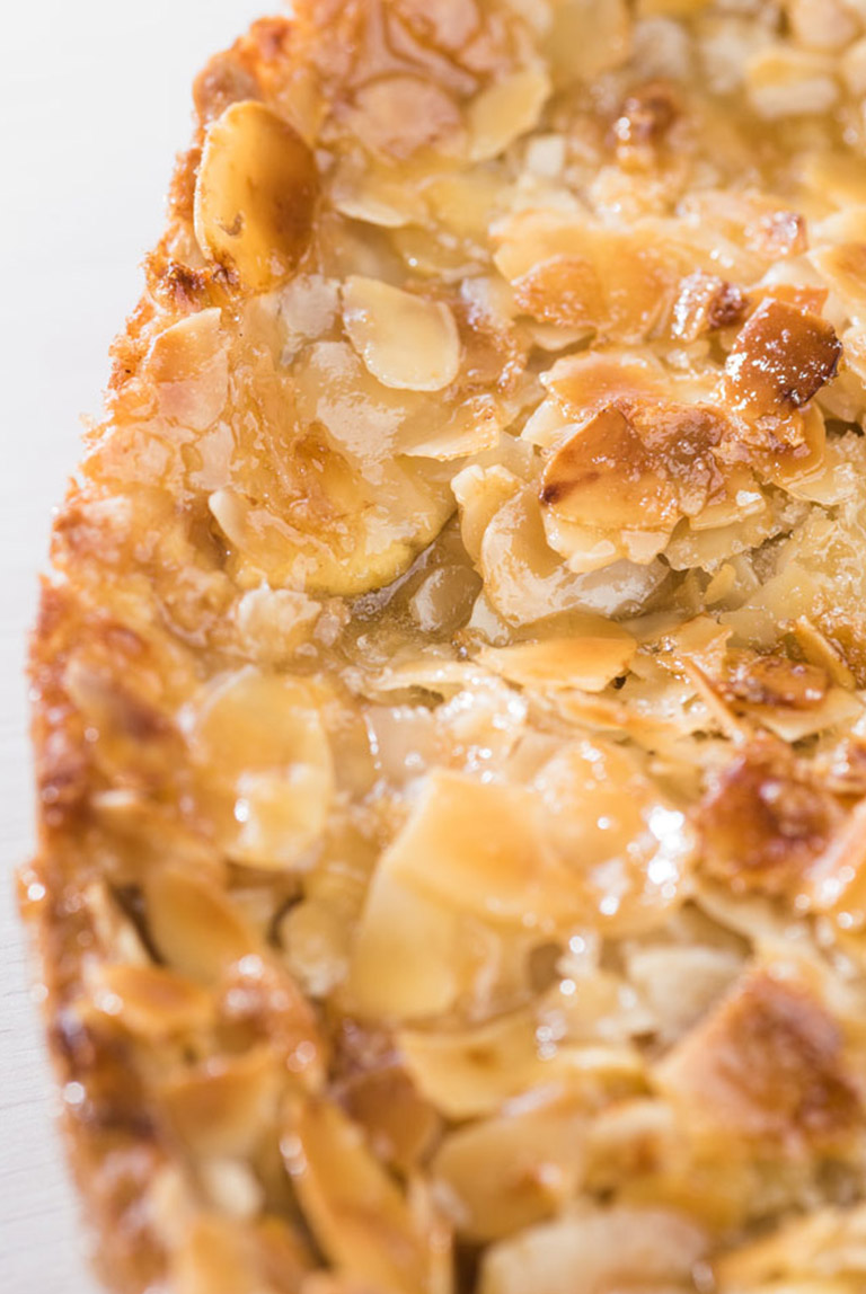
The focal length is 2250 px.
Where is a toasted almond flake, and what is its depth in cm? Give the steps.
Location: (483, 1064)
Endpoints: (407, 1068), (579, 1060)
Size in pixels = √((579 − 407)² + (1068 − 1060)²) = 172 px
True size ≈ 1.3 cm
Depth = focal length × true size ÷ size in pixels = 2250 × 1.3 ÷ 172 = 17.0 cm
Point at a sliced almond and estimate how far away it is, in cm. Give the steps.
Location: (484, 853)
Endpoints: (412, 814), (580, 910)
Size in pixels = √((580 − 412)² + (910 − 814)²) = 193 px
True size ≈ 1.5 cm
Depth = focal length × true size ÷ size in pixels = 2250 × 1.5 ÷ 193 = 17.5 cm
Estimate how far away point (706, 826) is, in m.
0.178
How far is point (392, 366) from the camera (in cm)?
20.9
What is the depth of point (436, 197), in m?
0.222
